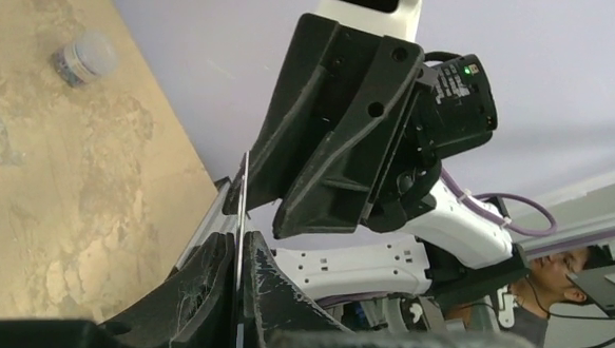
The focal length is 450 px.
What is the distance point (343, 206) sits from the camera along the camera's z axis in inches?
9.30

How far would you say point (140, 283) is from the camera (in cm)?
56.7

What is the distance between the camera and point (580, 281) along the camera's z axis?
876 mm

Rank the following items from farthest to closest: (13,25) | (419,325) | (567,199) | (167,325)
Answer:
(419,325) > (567,199) > (13,25) > (167,325)

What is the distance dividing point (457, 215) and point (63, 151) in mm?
441

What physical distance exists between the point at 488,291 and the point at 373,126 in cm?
40.1

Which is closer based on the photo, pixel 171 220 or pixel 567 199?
pixel 171 220

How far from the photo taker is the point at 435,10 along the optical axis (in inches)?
28.31

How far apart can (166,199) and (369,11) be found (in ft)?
1.655

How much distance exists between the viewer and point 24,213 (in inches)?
17.18

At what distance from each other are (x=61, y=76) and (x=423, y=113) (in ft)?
1.508

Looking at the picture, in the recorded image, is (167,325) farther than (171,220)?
No

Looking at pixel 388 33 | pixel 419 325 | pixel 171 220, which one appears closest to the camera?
pixel 388 33

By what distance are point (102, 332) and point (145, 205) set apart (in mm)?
628

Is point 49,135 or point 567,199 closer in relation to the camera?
point 49,135

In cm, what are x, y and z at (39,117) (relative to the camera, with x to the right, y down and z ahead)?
(-31.0, -6.5, 49.1)

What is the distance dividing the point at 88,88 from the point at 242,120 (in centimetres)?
28.0

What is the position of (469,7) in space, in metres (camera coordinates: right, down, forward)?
(0.246, -0.255, 0.715)

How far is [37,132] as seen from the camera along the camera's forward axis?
0.480 meters

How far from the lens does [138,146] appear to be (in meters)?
0.653

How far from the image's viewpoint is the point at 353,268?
566mm

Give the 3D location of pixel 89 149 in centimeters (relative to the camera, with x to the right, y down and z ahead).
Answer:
(-28.0, -3.2, 55.3)

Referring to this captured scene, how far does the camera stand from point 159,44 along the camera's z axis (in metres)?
0.748
